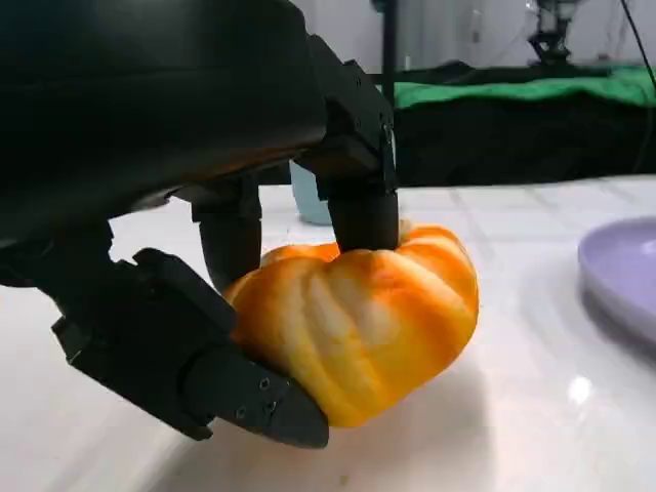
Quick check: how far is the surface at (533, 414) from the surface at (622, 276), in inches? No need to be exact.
5 in
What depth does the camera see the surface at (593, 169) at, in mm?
699 mm
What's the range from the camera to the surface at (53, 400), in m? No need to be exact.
0.19 m
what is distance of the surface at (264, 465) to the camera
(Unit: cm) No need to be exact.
15 cm
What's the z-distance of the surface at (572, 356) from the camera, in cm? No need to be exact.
21 cm
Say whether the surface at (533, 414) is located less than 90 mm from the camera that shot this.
no
